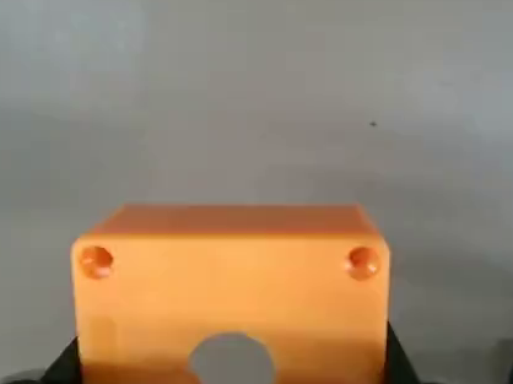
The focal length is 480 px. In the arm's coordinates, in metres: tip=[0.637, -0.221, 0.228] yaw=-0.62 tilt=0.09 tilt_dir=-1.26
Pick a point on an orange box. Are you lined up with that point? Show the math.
Orange box: pixel (166, 276)
Spot straight below the gripper: (243, 330)
Error right in the image ≈ -0.019 m
Error up in the image ≈ 0.033 m
Image right, in the arm's axes = (cos(yaw), sin(yaw)) = (cos(-0.62), sin(-0.62)) = (0.814, -0.581)
Image up, in the arm's axes = (-sin(yaw), cos(yaw)) = (0.581, 0.814)
Move = error right × image right + error up × image up = -0.019 × (0.814, -0.581) + 0.033 × (0.581, 0.814) = (0.004, 0.038) m
Goal = tip + move = (0.637, -0.221) + (0.004, 0.038) = (0.641, -0.183) m
Length of the move = √(0.004² + 0.038²) = 0.038 m
Lined up (within 0.02 m)? 0.038 ≥ 0.02, so no
